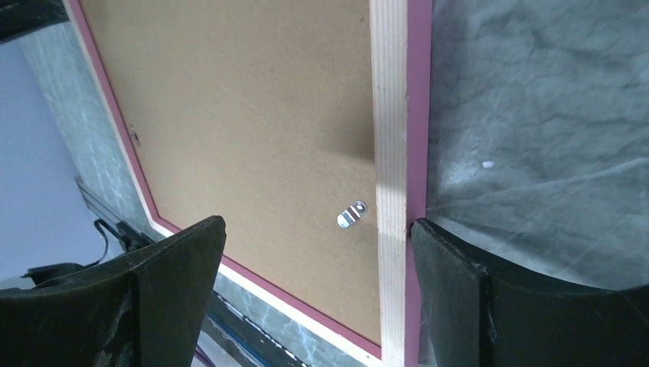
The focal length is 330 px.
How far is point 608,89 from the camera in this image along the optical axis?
101mm

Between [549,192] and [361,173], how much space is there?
0.083 meters

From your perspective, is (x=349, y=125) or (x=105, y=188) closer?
(x=349, y=125)

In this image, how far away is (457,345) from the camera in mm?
95

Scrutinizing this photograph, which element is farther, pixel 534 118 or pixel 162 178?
pixel 162 178

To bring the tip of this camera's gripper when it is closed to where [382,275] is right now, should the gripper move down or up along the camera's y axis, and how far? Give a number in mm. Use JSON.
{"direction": "down", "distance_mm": 31}

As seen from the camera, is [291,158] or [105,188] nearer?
[291,158]

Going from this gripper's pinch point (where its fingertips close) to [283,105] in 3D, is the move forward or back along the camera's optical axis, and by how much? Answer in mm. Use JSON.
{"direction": "forward", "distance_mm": 42}

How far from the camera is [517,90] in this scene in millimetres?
116

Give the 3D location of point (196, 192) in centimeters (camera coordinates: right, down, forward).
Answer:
(-12.7, 1.0, 31.3)

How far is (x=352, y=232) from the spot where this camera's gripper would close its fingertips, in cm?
5.1

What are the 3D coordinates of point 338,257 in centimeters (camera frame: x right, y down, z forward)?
(0.5, 4.9, 21.5)

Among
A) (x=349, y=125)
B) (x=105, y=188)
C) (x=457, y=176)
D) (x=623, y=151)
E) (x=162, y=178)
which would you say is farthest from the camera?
(x=105, y=188)

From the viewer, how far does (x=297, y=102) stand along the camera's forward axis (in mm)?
183

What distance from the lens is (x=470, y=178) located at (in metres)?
0.141

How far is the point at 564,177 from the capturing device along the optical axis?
0.118 m

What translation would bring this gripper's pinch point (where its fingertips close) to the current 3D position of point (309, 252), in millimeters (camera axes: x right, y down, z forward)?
(-9, 31, 84)

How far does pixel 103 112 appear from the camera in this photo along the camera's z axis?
40.6cm

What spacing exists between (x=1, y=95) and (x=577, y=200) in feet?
2.540

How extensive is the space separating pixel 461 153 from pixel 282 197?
0.128m

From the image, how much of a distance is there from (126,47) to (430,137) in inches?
10.98

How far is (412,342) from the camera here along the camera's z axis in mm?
189

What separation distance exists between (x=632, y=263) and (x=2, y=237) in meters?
0.860

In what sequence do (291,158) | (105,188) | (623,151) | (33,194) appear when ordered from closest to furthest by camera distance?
(623,151) → (291,158) → (105,188) → (33,194)

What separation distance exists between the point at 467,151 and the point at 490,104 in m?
0.021

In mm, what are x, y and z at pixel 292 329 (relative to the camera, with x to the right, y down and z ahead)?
(-35, 138, 309)

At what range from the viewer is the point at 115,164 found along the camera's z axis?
462mm
